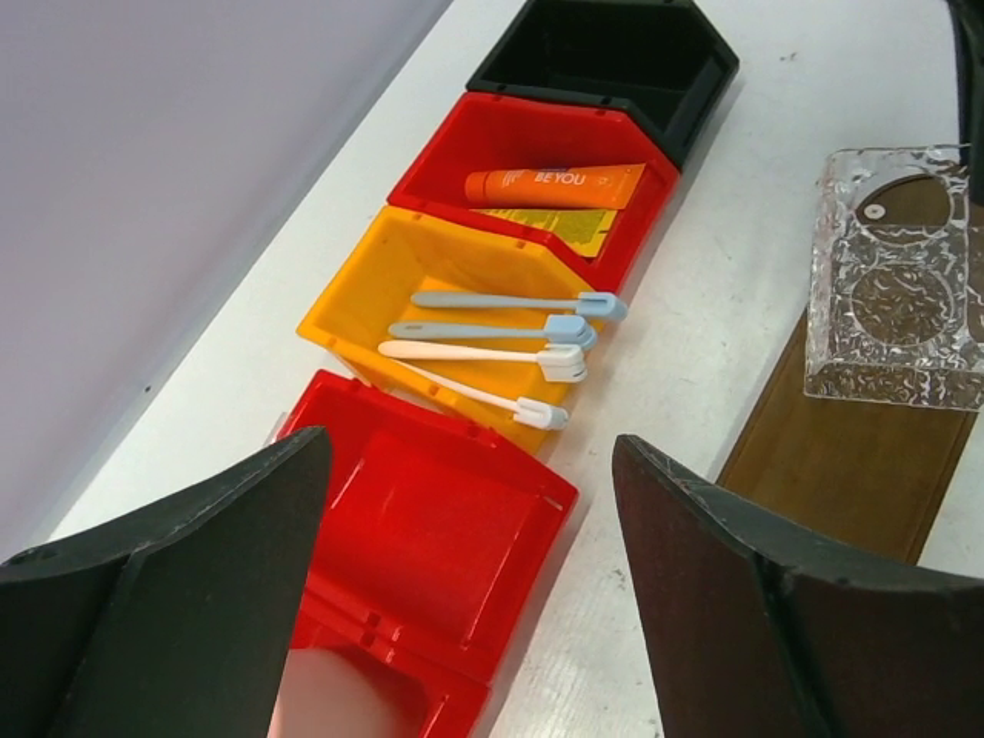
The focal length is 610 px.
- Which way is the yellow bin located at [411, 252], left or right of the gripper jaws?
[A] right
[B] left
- [B] left
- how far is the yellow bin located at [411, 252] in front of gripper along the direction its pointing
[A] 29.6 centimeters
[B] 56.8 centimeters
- [A] 29.6 centimeters
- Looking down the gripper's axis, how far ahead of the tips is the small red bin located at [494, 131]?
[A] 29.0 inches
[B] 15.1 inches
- [B] 15.1 inches
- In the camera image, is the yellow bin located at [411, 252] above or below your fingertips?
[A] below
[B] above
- [B] above
